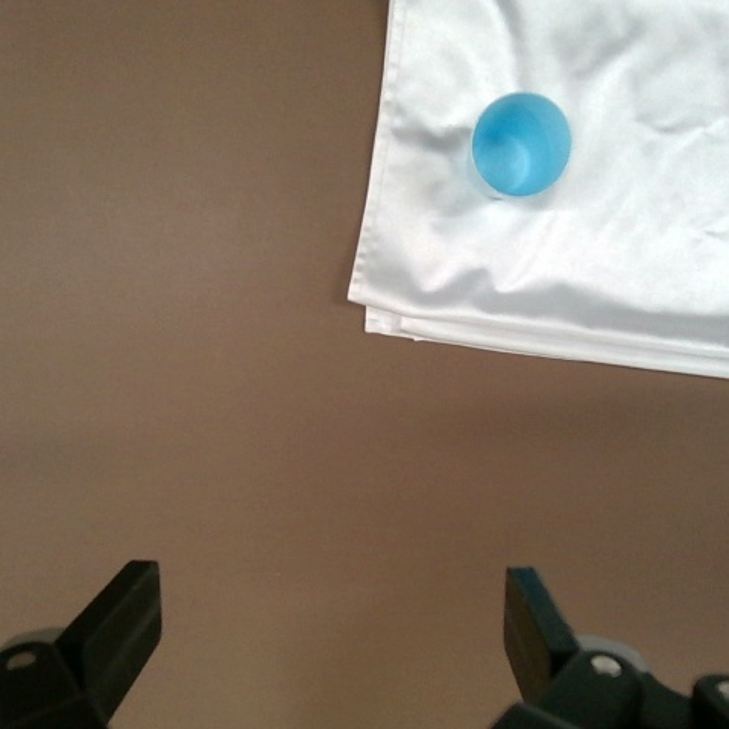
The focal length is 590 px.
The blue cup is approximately 3.2 in in width.
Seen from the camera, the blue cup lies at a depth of 19.7 in.
